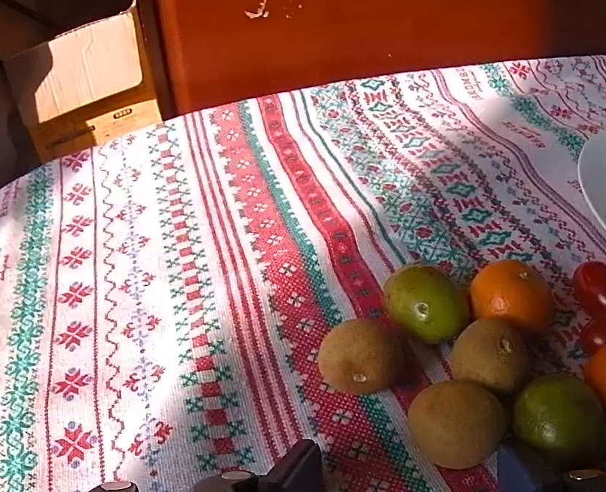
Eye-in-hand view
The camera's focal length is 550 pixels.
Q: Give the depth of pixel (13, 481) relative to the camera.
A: approximately 168 mm
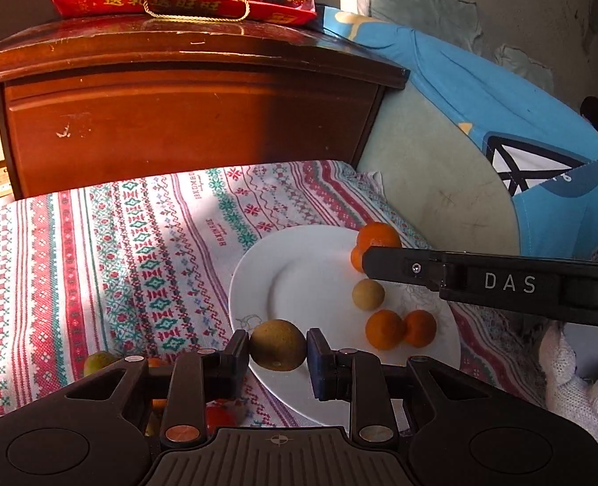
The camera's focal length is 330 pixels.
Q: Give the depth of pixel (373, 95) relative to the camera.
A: approximately 401 mm
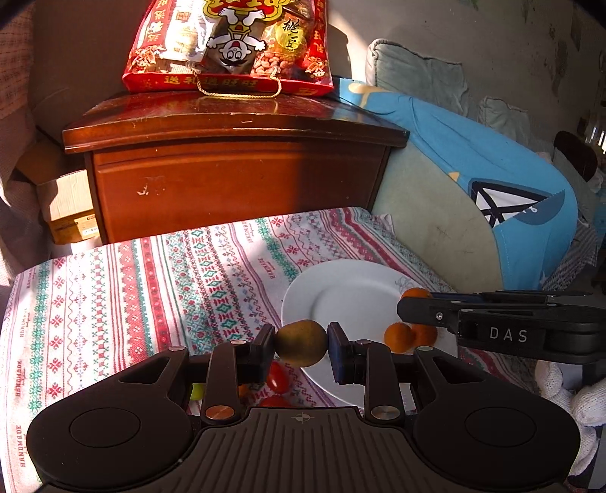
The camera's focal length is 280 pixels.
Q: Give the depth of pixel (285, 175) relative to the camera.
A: approximately 389 mm
